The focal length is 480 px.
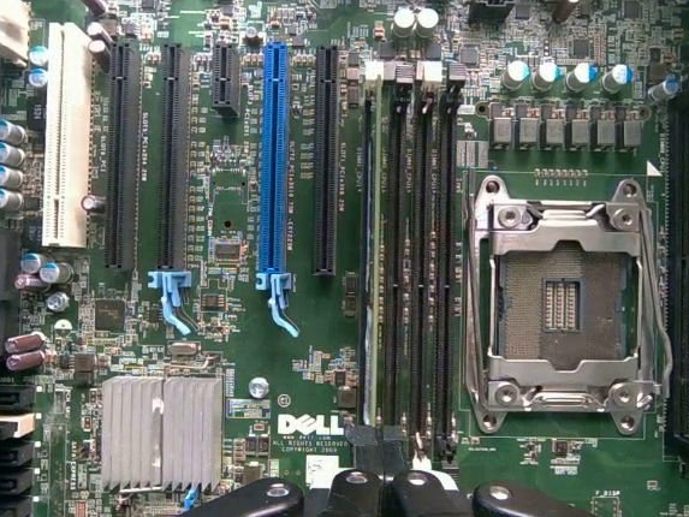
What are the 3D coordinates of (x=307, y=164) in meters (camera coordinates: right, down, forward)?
(-0.015, -0.038, 0.194)

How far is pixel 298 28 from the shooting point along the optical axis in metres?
0.195

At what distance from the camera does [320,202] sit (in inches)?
7.41

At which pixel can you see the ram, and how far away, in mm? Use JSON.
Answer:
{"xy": [366, 259], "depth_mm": 188}

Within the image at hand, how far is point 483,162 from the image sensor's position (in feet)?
0.628

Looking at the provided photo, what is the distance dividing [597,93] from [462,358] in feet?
0.400

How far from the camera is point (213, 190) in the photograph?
0.637ft

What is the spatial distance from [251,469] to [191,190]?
0.379ft

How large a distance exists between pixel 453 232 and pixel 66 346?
164mm

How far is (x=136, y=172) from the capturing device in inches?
7.61

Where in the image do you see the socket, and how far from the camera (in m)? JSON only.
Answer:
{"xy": [560, 299], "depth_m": 0.187}

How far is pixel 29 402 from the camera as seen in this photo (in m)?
0.190

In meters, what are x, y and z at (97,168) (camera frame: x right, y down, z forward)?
(-0.101, -0.037, 0.195)

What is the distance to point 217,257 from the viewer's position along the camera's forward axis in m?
0.193

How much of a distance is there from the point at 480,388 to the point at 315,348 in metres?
0.068

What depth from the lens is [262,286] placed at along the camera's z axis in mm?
179
